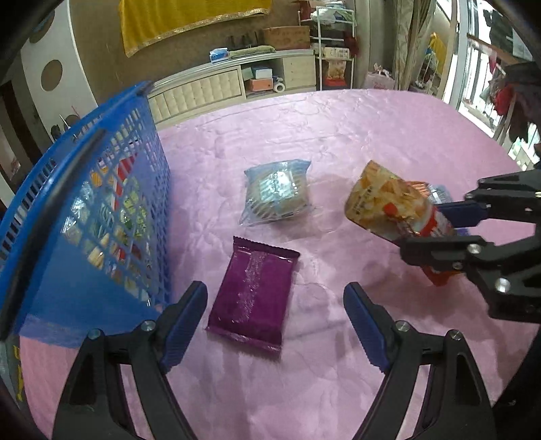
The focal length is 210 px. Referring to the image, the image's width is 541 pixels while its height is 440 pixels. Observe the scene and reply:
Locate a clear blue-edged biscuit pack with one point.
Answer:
[277, 193]

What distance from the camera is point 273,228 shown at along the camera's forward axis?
0.184 m

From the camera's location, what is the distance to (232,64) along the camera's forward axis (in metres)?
1.027

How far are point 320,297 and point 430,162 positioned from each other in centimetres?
25.0

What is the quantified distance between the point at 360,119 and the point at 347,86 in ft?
4.817

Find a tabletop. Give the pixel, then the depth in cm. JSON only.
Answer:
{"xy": [372, 135], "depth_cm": 26.5}

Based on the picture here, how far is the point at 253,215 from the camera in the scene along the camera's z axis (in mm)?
195

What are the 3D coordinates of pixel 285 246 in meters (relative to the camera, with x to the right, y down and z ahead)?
(0.010, 0.017, 0.172)

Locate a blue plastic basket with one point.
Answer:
(112,190)

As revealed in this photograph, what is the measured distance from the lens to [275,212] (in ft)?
0.573

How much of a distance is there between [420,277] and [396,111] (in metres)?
0.360

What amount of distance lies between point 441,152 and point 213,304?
37.5 centimetres

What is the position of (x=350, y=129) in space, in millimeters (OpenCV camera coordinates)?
(117, -150, 279)

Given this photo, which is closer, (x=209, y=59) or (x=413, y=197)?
(x=413, y=197)

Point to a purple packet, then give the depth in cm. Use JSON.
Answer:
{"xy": [252, 291], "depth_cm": 14.2}

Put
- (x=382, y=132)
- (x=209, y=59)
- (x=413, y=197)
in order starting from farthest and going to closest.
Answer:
(x=209, y=59) → (x=382, y=132) → (x=413, y=197)

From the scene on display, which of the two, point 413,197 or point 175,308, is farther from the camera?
point 413,197

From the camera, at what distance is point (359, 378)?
0.340 feet

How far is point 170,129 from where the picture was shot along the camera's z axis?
1.143ft

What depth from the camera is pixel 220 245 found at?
0.586 feet

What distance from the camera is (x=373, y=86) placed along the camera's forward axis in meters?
1.216
